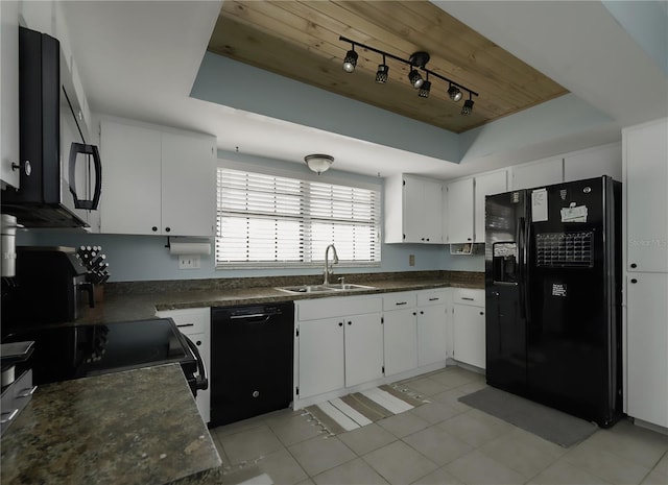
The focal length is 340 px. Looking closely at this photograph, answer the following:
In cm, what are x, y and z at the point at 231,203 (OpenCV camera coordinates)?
(-92, -35, 303)

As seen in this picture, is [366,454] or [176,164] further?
[176,164]

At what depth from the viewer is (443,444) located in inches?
85.8

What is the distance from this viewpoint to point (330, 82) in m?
2.45

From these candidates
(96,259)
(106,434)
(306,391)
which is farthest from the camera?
(306,391)

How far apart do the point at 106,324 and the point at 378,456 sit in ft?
5.52

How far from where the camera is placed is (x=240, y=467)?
193 centimetres

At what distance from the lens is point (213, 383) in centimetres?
229

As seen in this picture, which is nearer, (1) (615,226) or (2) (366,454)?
(2) (366,454)

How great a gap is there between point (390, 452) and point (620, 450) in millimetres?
1431

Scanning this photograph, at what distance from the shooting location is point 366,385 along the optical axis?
3.02 m

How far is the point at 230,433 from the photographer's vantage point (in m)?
2.28

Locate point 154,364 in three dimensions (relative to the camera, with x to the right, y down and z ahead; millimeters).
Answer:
(-542, 370, 1022)

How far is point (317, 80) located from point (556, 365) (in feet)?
9.14

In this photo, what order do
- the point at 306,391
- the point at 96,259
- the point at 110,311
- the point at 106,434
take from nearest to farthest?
1. the point at 106,434
2. the point at 110,311
3. the point at 96,259
4. the point at 306,391

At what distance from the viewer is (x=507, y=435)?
89.7 inches

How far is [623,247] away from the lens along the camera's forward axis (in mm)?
2432

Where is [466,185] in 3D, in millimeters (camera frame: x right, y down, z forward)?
(1508, -656, 3857)

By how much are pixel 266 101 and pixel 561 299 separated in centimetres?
259

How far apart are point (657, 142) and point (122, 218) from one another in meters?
3.67

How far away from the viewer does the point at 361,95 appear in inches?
104

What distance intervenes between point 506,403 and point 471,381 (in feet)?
1.61
